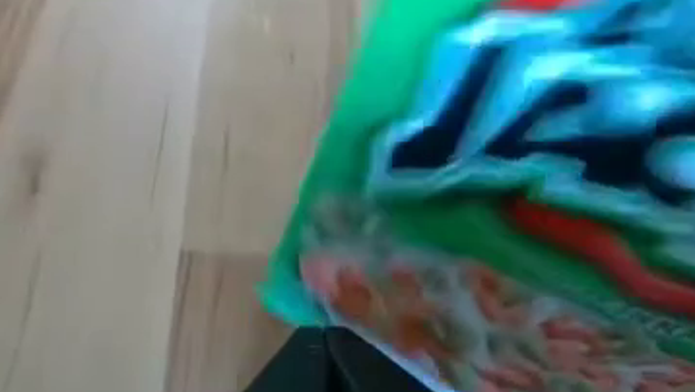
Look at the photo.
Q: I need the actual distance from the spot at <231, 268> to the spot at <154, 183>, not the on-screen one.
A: 1.1 in
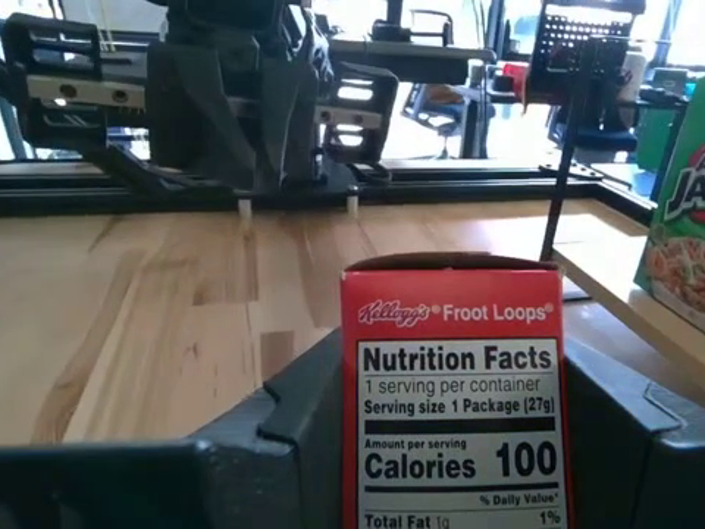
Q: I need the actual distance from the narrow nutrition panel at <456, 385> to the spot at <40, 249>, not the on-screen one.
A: 16.6 in
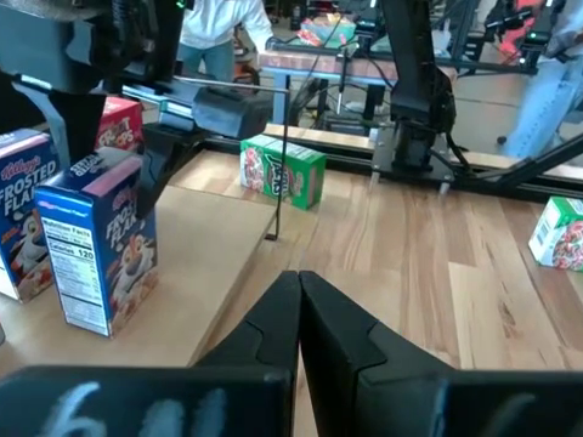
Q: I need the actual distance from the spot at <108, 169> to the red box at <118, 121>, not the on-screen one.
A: 5.0 in
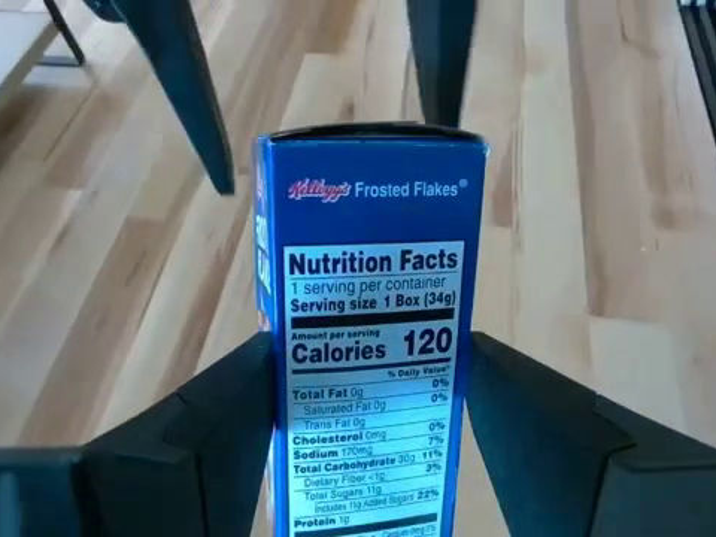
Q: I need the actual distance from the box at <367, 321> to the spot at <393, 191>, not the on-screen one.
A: 1.0 in
